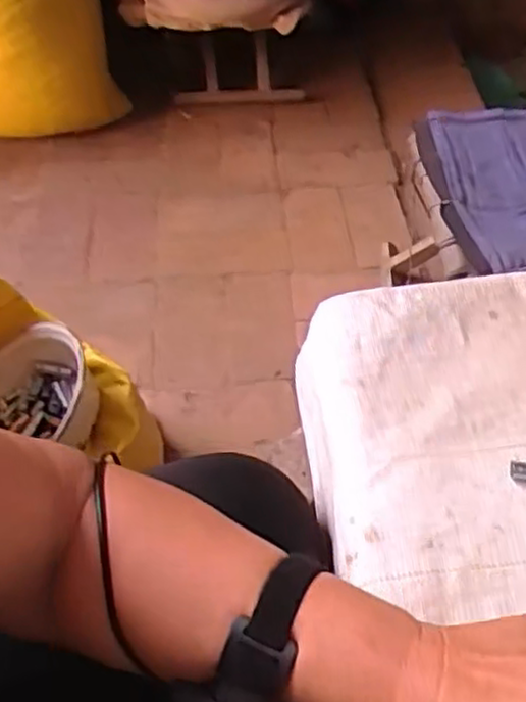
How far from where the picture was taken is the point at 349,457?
494 mm

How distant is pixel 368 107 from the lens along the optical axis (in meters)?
1.72

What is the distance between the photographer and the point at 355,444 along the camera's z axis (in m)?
0.50

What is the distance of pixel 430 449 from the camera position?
0.49 metres

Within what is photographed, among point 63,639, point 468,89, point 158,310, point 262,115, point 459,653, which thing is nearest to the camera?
point 459,653

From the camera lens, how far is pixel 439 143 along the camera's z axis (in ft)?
3.43

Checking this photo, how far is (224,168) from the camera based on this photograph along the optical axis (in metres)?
1.55

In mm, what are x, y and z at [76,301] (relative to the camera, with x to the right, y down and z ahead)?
(-321, -87, 1297)

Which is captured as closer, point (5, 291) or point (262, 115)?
point (5, 291)

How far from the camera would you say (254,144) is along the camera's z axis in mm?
1588

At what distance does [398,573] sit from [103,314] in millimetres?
927

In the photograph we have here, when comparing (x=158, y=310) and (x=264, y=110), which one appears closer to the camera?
(x=158, y=310)

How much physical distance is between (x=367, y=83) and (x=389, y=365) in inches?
51.79

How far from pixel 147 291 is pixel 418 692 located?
3.367 ft

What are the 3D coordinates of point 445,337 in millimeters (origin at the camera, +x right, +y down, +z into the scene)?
(140, -11, 548)

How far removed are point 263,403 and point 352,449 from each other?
635mm

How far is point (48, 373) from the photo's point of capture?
2.828ft

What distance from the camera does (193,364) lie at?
1.18 m

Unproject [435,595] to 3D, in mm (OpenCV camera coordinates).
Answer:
(104, 146, 436)

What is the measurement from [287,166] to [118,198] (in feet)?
1.13

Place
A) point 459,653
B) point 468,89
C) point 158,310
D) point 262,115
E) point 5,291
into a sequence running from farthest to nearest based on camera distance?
point 468,89, point 262,115, point 158,310, point 5,291, point 459,653

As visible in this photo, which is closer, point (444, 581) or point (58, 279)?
point (444, 581)

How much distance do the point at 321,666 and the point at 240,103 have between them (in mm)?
1415
